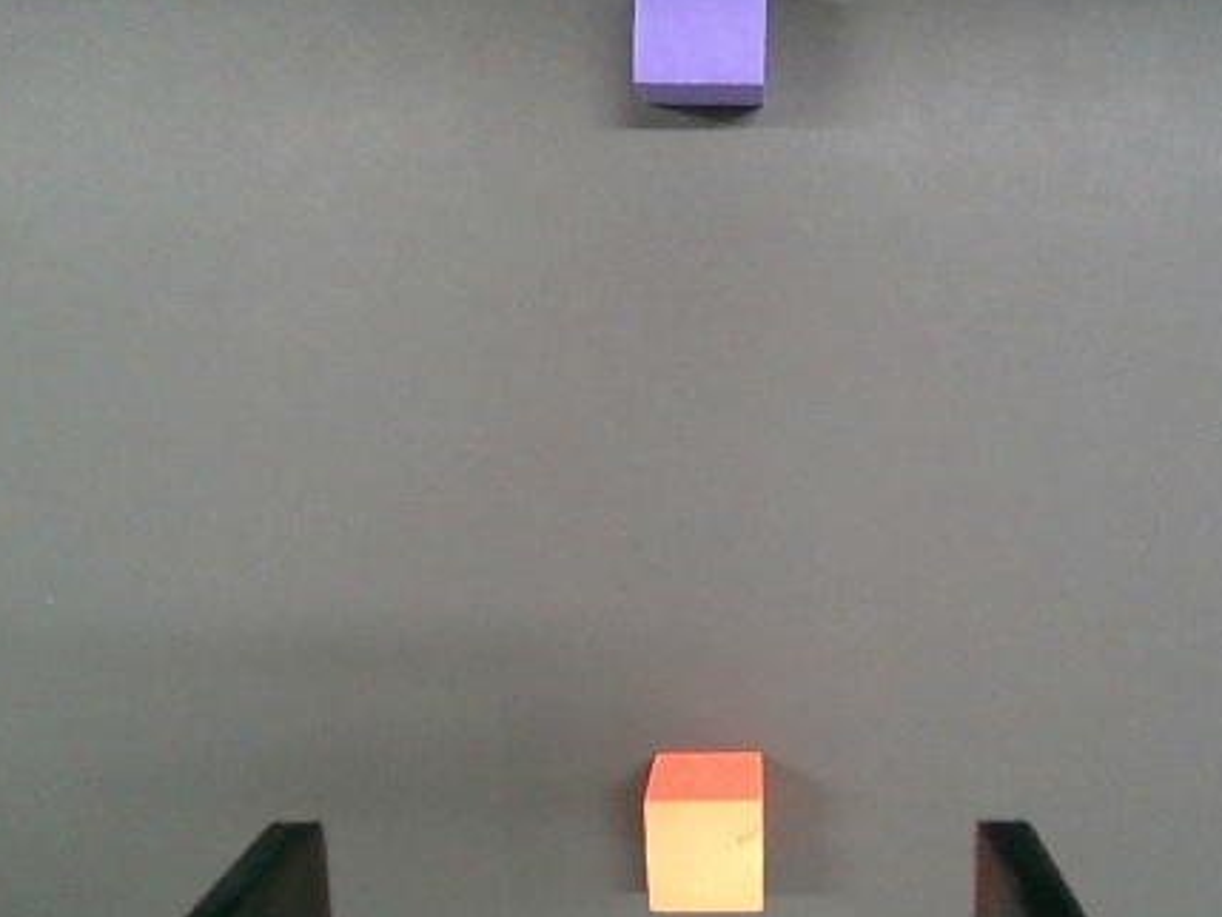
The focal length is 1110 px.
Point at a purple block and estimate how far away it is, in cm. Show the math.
Pixel: (699, 9)
Edge pixels: (636, 24), (764, 29)
Apparent span = √((764 - 636)² + (29 - 24)²) = 128 px
True span ≈ 6.1 cm
Depth = focal length · true span / apparent span = 1110 · 6.1 / 128 = 52.9 cm
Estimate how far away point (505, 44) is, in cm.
57.2
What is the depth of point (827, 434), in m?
0.596
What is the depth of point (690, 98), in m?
0.550
